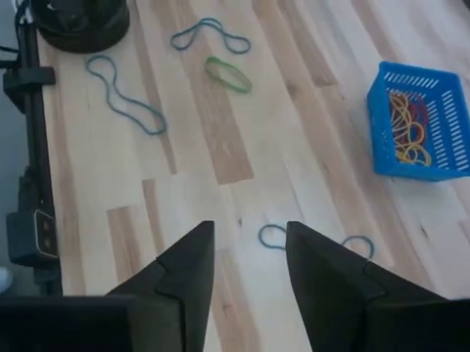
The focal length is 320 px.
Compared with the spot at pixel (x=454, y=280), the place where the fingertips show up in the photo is higher.
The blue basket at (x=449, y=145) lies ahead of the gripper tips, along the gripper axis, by 0.308 metres.
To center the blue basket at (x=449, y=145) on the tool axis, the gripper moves 0.289 metres to the right and 0.049 metres down.
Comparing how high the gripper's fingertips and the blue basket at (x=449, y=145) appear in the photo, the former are lower.
